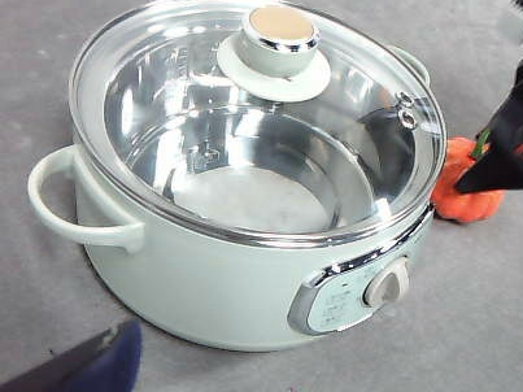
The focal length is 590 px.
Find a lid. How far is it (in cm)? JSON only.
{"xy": [192, 114], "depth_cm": 46.2}
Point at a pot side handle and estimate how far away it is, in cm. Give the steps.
Position in the image: (126, 235)
Edge pixels: (57, 232), (105, 192)
Apparent span = √((105 - 57)² + (232 - 192)²) = 62 px
Real span ≈ 3.4 cm
Depth = focal length × real span / apparent span = 590 × 3.4 / 62 = 32.4 cm
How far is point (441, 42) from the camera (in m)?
0.76
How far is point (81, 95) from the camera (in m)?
0.35
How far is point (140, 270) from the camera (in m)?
0.35
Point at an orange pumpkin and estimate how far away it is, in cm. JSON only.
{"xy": [463, 208], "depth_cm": 52.1}
